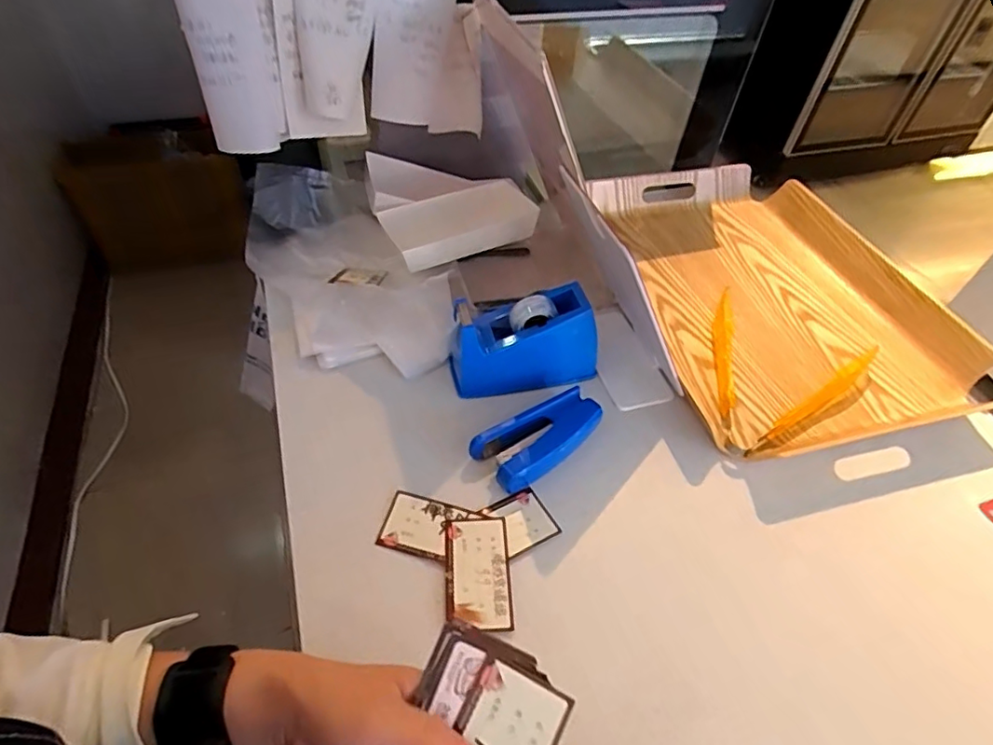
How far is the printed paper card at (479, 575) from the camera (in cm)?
44.0
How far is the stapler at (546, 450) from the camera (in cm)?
50.7
